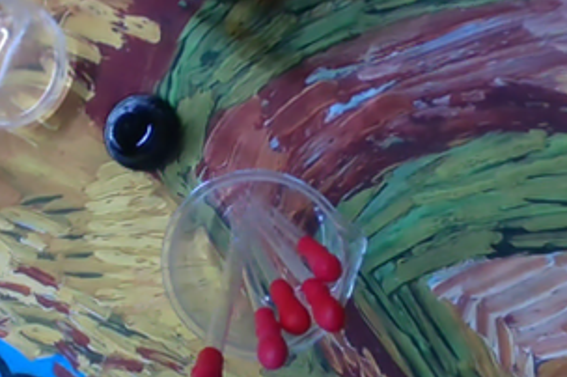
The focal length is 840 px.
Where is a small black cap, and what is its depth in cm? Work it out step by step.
Pixel: (140, 122)
Edges: (105, 133), (179, 133)
Apparent span = 179 − 105 = 74 px
Physical span ≈ 4.2 cm
Distance from the camera = focal length × physical span ÷ apparent span = 840 × 4.2 ÷ 74 = 47.7 cm
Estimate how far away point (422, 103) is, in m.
0.471
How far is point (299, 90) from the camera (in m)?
0.479
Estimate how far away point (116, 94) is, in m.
0.492
